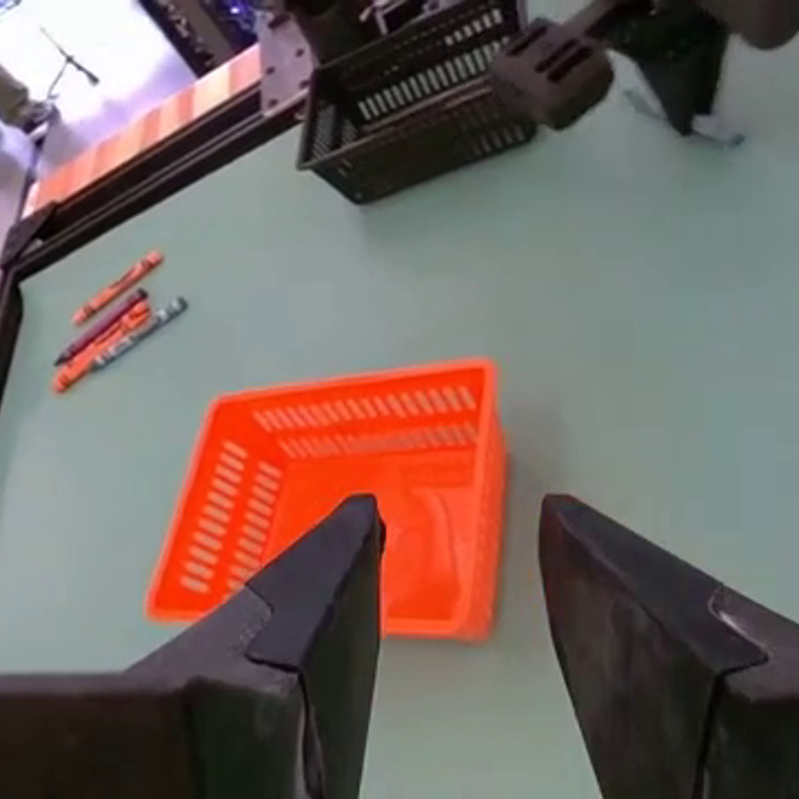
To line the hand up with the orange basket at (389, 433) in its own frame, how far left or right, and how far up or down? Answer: left: 13 mm, then down: 74 mm
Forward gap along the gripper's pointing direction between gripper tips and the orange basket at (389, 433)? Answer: 225 mm
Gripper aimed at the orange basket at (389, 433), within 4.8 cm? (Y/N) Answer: N
